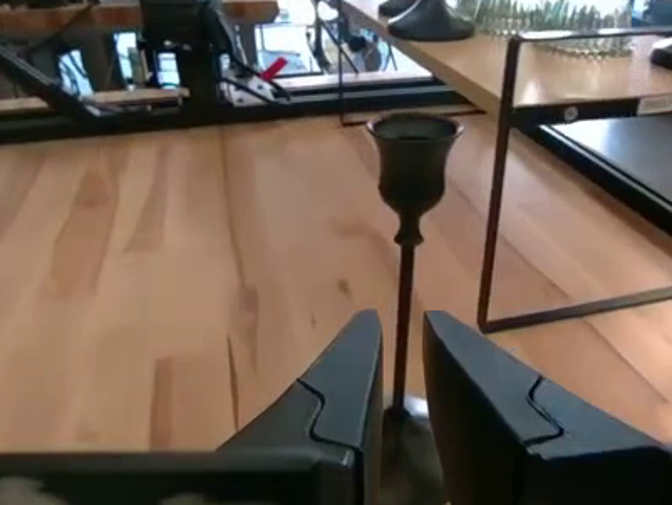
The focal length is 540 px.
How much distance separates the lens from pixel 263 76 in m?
0.712

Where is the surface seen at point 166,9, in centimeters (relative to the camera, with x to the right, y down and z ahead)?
(-18.6, -26.7, 60.3)

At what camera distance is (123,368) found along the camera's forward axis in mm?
330

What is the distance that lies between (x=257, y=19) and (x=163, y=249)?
1.310 meters

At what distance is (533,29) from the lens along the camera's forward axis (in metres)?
0.401

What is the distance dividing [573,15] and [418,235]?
254 millimetres

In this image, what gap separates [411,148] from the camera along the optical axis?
17.4 cm

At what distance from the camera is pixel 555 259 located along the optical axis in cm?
41.2

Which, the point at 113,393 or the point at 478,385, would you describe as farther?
the point at 113,393

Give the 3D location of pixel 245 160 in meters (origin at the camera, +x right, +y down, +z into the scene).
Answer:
(-0.096, -0.099, 0.590)

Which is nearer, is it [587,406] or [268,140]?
[587,406]

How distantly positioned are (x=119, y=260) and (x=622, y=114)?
0.360 metres

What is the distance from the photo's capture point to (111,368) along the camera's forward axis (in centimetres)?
33.1

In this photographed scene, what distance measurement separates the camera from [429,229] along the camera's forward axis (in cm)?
45.7

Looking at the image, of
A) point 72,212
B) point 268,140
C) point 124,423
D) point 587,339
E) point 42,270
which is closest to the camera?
point 124,423

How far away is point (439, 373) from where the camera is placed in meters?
0.094

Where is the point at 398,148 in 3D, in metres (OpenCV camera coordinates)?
(0.020, -0.034, 0.175)

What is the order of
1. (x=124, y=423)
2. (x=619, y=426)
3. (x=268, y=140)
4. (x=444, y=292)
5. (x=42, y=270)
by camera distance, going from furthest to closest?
(x=268, y=140)
(x=42, y=270)
(x=444, y=292)
(x=124, y=423)
(x=619, y=426)

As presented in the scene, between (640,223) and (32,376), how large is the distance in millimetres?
465

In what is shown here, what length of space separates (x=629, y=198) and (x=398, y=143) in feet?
1.270

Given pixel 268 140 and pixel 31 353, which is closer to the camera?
pixel 31 353

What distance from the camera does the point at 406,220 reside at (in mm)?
194

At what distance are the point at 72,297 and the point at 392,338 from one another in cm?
22.6
